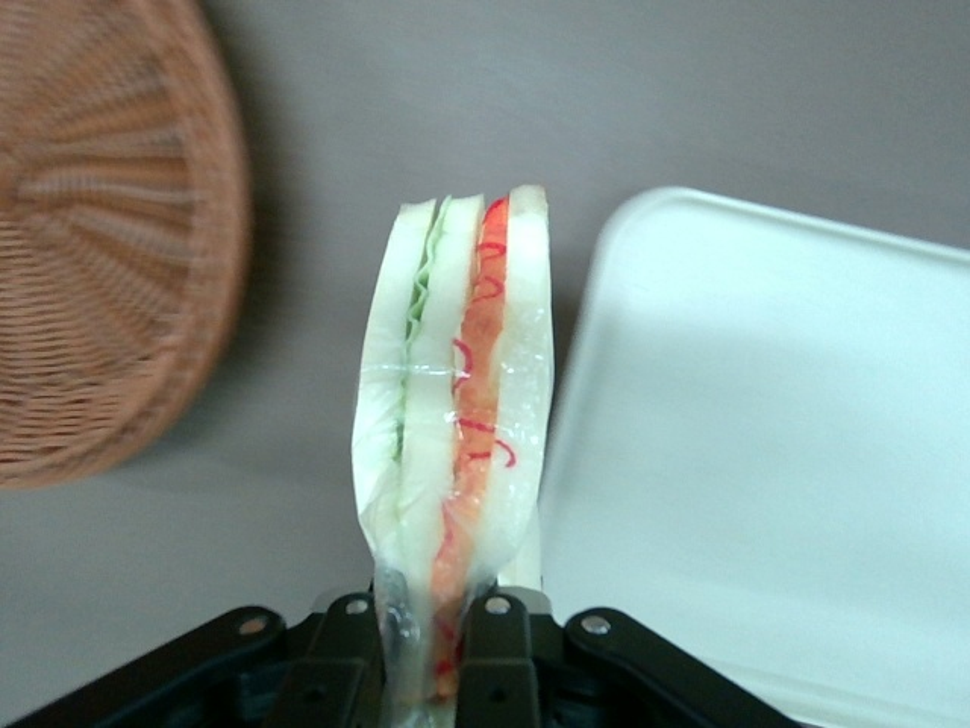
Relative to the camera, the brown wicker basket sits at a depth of 0.28m.
